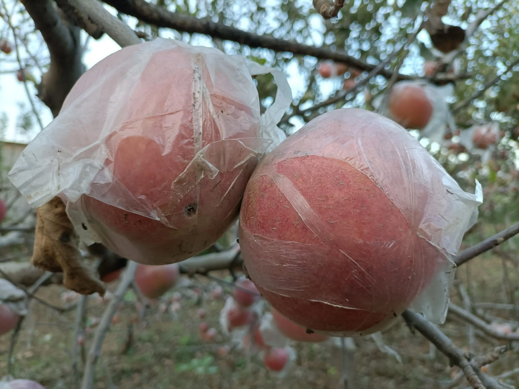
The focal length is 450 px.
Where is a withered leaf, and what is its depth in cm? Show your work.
Position in the image: (63, 250)
Edge pixels: (40, 207), (86, 293)
Size in the image = sqrt((86 - 40)**2 + (293 - 207)**2) = 98 px
True size ~ 4.3 cm
Distance from the camera = focal length * true size / size in the image = 450 * 4.3 / 98 = 19.7 cm
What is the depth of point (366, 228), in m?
0.16
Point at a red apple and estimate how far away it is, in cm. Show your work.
Position in the image: (347, 222)
Edge pixels: (283, 314), (409, 135)
Size in the image = sqrt((409 - 283)**2 + (314 - 135)**2) = 219 px
True size ~ 8.0 cm
Distance from the camera = focal length * true size / size in the image = 450 * 8.0 / 219 = 16.4 cm
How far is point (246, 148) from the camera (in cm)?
18.0
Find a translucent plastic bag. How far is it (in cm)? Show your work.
Position in the image: (154, 148)
Edge pixels: (34, 206), (285, 80)
Size in the image = sqrt((285 - 34)**2 + (206 - 80)**2) = 281 px
True size ~ 10.5 cm
Distance from the camera = focal length * true size / size in the image = 450 * 10.5 / 281 = 16.8 cm
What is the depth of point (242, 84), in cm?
18.9
